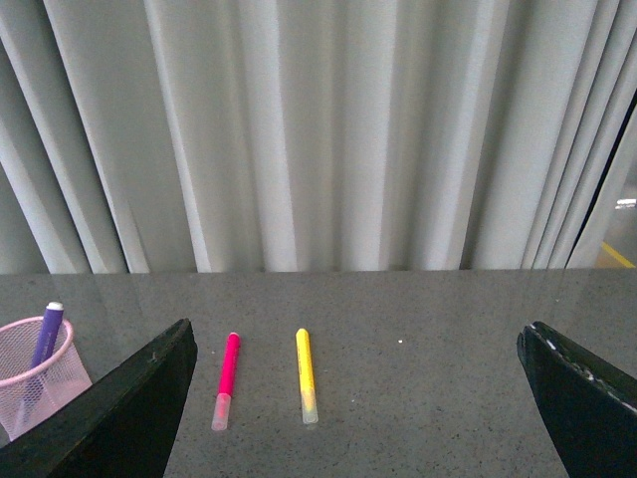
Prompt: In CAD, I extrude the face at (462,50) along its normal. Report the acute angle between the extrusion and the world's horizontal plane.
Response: 2°.

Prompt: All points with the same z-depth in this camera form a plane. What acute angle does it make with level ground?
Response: 63°.

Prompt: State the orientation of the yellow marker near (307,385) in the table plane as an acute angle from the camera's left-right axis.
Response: 84°.

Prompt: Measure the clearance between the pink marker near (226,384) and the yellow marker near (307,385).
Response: 2.8 in.

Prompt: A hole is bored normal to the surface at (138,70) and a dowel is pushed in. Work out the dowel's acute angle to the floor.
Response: 8°.

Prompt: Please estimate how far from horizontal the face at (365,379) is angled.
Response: 0°.

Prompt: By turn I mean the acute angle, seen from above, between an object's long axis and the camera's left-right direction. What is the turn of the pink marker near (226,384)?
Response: 87°.

